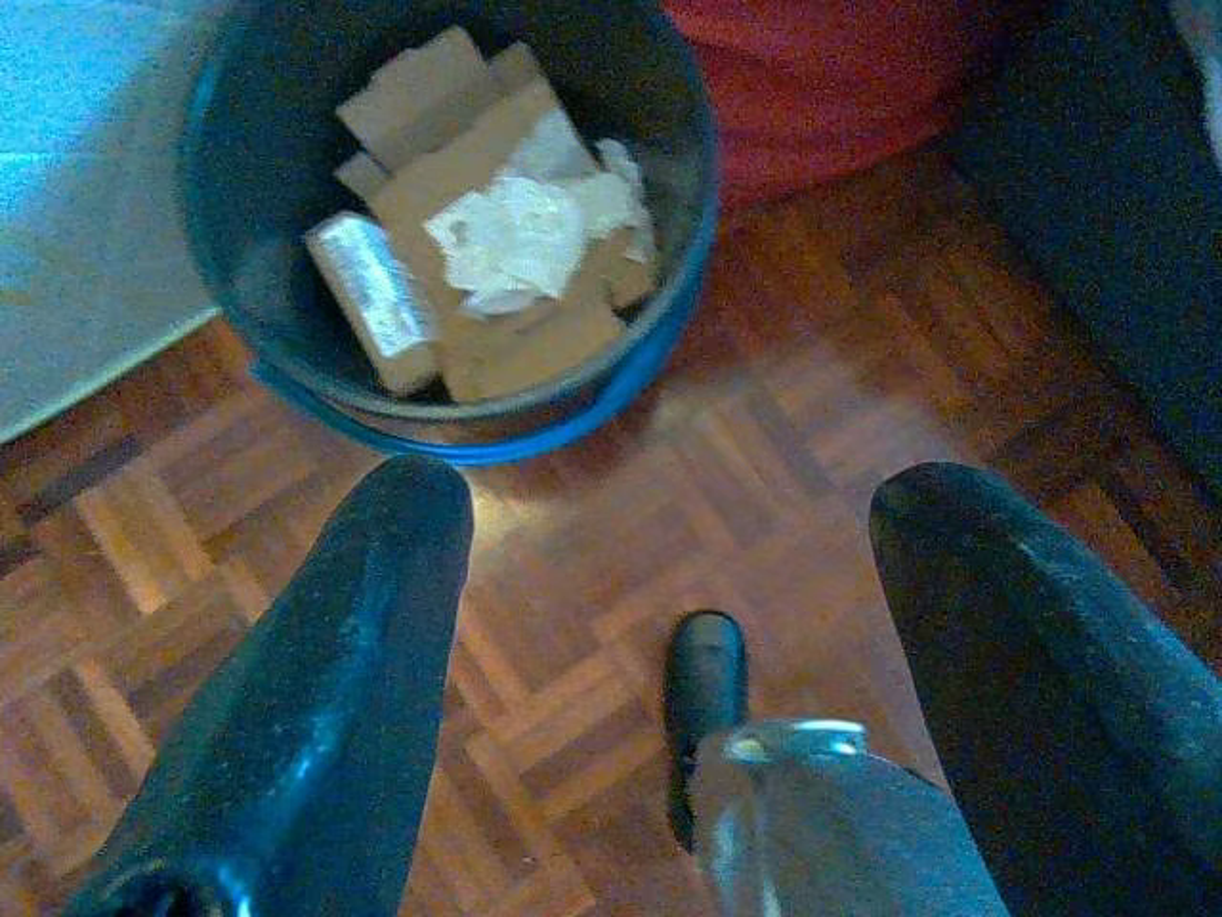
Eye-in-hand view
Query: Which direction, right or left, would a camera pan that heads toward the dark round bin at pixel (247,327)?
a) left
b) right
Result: a) left
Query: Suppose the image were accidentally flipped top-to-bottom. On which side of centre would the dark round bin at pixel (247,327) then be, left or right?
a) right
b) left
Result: b) left
